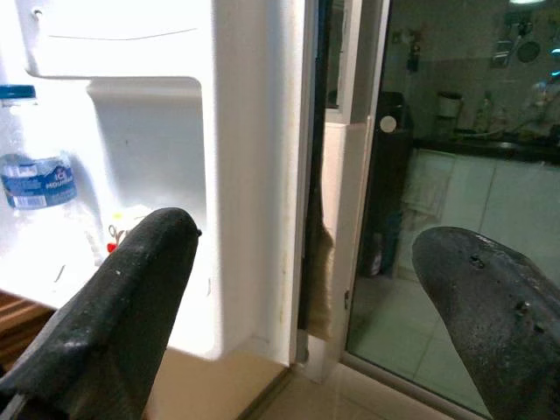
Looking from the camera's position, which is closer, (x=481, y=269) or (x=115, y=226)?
(x=481, y=269)

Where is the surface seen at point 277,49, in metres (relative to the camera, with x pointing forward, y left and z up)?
(0.264, 0.001, 0.117)

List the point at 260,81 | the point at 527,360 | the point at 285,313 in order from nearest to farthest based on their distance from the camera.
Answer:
the point at 527,360, the point at 260,81, the point at 285,313

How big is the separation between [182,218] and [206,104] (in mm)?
151

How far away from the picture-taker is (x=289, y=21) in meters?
0.26

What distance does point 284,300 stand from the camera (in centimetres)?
33.5

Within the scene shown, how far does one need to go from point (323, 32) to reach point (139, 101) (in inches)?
7.27

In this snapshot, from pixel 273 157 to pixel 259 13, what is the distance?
0.341 feet

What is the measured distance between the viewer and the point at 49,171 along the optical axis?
34.0 cm

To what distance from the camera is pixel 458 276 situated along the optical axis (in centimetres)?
8.2

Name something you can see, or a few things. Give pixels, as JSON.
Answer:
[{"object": "glass door", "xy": [454, 175]}]

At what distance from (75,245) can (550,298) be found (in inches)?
16.29

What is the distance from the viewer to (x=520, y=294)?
66 millimetres

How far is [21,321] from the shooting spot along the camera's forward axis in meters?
0.45

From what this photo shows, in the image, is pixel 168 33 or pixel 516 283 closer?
pixel 516 283

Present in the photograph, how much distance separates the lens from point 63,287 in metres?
0.38

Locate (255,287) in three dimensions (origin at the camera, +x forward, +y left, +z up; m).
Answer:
(0.307, 0.020, -0.071)

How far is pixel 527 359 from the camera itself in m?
0.06
